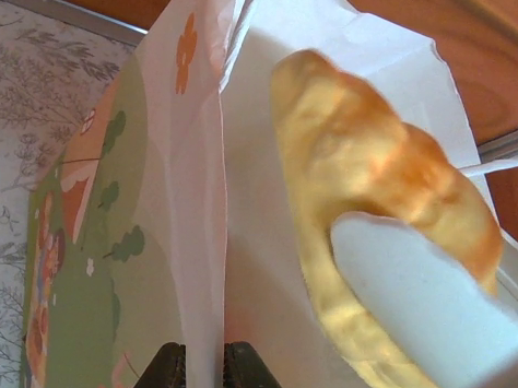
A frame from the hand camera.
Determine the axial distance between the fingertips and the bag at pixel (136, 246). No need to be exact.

0.08 m

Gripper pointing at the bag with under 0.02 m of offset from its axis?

no

